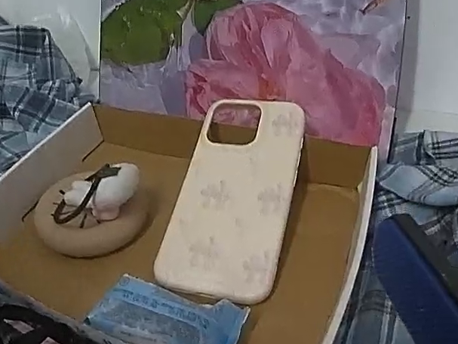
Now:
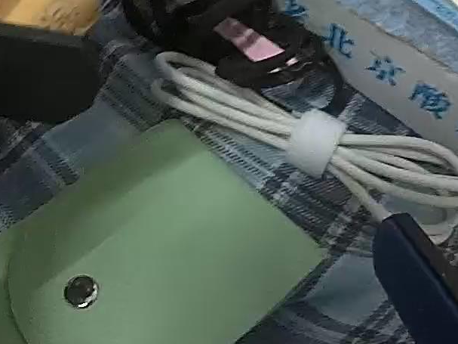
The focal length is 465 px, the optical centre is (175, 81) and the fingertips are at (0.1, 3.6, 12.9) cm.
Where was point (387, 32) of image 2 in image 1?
[130, 343]
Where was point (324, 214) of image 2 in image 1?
out of view
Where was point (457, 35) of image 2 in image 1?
[190, 326]
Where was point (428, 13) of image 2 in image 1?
[167, 317]
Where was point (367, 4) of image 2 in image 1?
[122, 323]
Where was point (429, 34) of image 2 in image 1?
[168, 330]
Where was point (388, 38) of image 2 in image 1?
out of view
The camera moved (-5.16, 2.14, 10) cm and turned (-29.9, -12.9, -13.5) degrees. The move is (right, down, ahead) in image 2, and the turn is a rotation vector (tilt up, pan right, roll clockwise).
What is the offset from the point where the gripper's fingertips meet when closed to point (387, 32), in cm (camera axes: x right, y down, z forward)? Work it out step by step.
Match in image 1: (130, 343)
Lens distortion: too large to triangulate
Depth by eye ≈ 12.7 cm
Right of the camera ≈ 6.3 cm
Down from the camera ≈ -1.4 cm
Offset = (right, down, depth) − fingertips = (6.3, -1.4, 12.7) − (0.1, 3.6, 12.9) = (6.2, -5.0, -0.2) cm
Between the fingers? no
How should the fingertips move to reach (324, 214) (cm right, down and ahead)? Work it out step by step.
Match in image 1: out of view, so can't triangulate
Depth by eye ≈ 13.6 cm
Right of the camera ≈ 4.7 cm
Down from the camera ≈ 4.2 cm
Offset = (right, down, depth) − fingertips = (4.7, 4.2, 13.6) − (0.1, 3.6, 12.9) = (4.6, 0.6, 0.7) cm
Between the fingers? maybe
